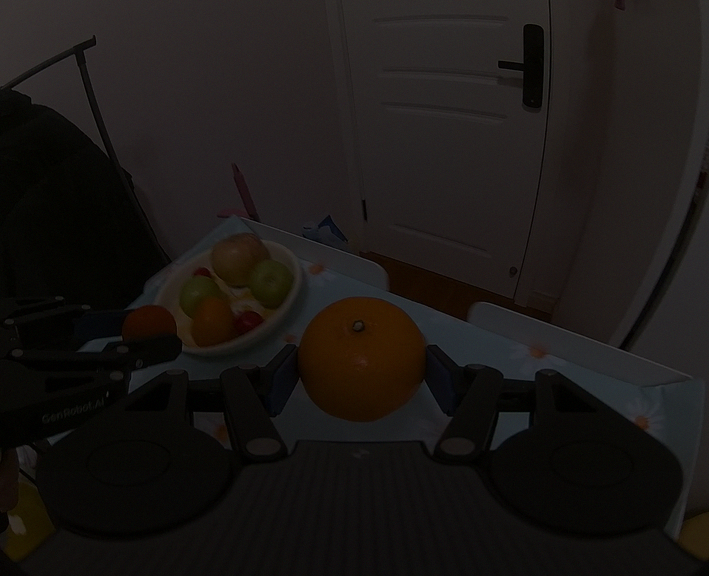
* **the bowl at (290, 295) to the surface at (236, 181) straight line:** 37.2 cm
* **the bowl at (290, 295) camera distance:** 36.0 cm
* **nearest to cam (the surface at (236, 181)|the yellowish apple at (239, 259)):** the yellowish apple at (239, 259)
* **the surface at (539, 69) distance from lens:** 74.7 cm
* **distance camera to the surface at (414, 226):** 145.3 cm
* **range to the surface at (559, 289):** 117.6 cm
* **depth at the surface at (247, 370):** 9.8 cm
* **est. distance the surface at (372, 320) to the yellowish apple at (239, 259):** 30.4 cm
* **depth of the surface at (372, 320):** 12.6 cm
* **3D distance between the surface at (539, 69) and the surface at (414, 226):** 86.6 cm
